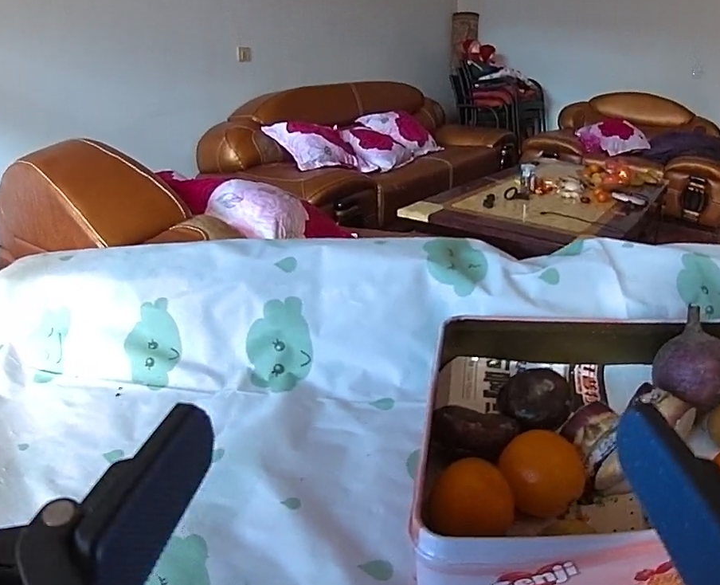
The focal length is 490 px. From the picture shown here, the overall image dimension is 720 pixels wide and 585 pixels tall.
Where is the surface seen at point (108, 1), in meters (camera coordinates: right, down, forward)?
(-1.315, -1.419, 1.896)

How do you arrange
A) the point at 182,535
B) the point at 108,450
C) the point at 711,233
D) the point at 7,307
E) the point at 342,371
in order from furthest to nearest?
1. the point at 711,233
2. the point at 7,307
3. the point at 342,371
4. the point at 108,450
5. the point at 182,535

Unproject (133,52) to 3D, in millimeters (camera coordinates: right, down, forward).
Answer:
(-1206, -1207, 2103)

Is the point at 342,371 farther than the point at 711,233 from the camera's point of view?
No

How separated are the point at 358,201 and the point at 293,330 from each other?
199.4 cm

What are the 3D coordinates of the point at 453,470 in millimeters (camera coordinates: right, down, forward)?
(35, 70, 180)

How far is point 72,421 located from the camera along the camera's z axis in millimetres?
265

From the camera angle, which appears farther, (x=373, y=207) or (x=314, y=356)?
(x=373, y=207)

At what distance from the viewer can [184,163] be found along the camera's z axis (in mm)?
2544

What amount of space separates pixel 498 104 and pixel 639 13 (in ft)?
5.176

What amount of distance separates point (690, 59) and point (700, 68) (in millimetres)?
117

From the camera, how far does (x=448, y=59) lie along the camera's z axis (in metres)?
4.172

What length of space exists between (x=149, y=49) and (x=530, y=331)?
2.604 meters

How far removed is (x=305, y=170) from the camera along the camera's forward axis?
89.47 inches

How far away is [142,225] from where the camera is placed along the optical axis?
1.102m

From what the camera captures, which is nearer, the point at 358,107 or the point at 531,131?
the point at 358,107

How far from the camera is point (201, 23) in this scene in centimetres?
235.1

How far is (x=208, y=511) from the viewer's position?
20.5 centimetres

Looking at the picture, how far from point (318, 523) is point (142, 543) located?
0.143 meters

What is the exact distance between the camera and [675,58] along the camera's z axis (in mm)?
3130

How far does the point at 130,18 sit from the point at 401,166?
1.720m

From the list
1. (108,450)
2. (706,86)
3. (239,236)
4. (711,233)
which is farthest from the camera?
(706,86)

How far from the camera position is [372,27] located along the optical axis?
3364 millimetres
